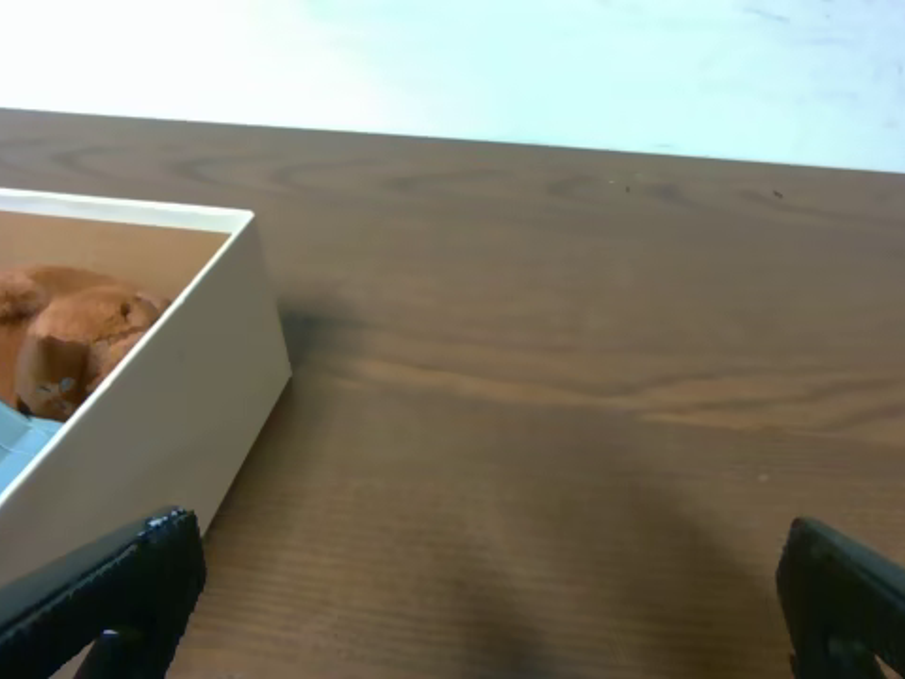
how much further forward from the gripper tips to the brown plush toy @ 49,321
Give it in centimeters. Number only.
15.1
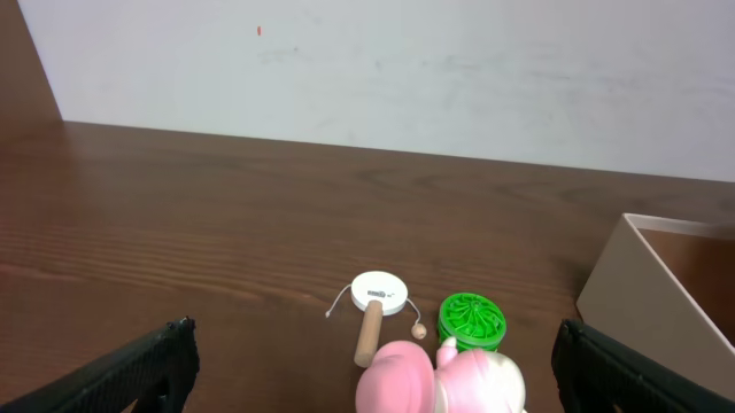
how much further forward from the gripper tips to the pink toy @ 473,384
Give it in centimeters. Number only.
8.3
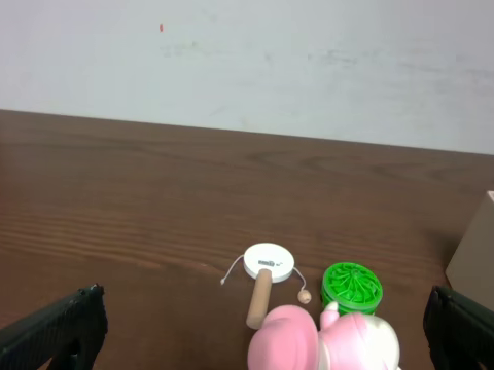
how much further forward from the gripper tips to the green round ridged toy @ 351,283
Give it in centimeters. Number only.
15.4
